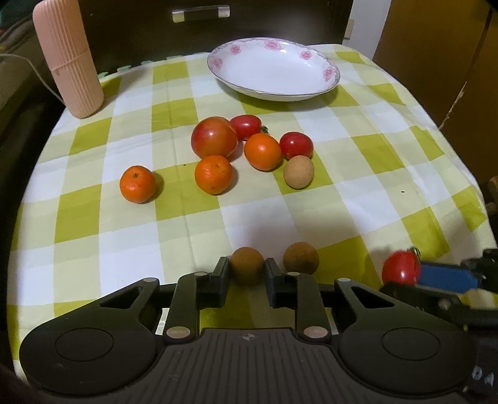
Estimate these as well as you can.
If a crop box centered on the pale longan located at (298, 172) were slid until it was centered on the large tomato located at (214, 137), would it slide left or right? left
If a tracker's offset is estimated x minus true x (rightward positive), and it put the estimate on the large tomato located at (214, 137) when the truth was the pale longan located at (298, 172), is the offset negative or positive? negative
